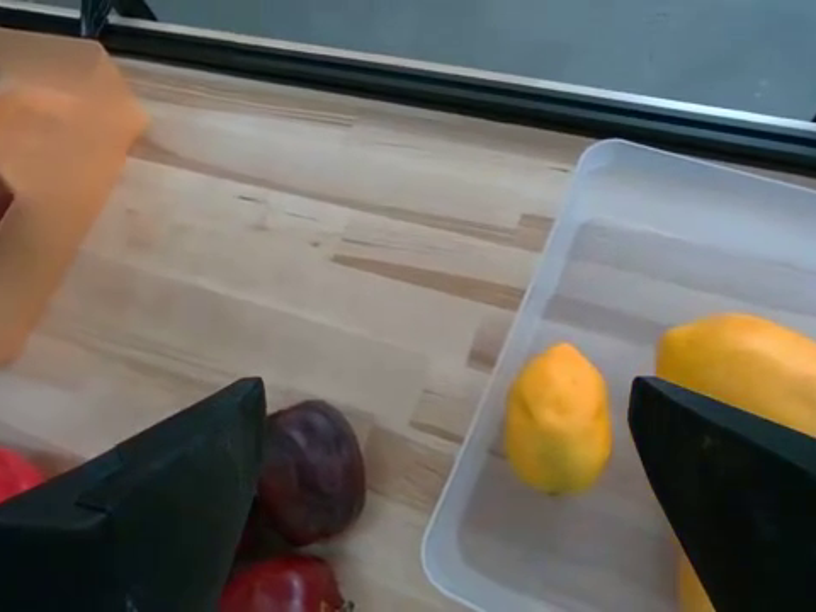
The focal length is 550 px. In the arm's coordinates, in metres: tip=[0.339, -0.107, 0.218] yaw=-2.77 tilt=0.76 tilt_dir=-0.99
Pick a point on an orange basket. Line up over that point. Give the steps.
Orange basket: pixel (24, 204)
Spot straight below the gripper: (503, 483)
Offset right in the picture ≈ -0.306 m
Offset up in the picture ≈ 0.177 m
Picture right, in the arm's axes = (cos(yaw), sin(yaw)) = (cos(-2.77), sin(-2.77)) = (-0.932, -0.363)
Picture up, in the arm's axes = (-sin(yaw), cos(yaw)) = (0.363, -0.932)
Move = offset right * picture right + offset up * picture up = -0.306 * (-0.932, -0.363) + 0.177 * (0.363, -0.932) = (0.349, -0.054) m
New position = tip + move = (0.339, -0.107) + (0.349, -0.054) = (0.688, -0.161) m
Distance to move = sqrt(0.349^2 + (-0.054)^2) = 0.353 m
Lined up to begin with (within 0.02 m)? 0.353 >= 0.02, so no
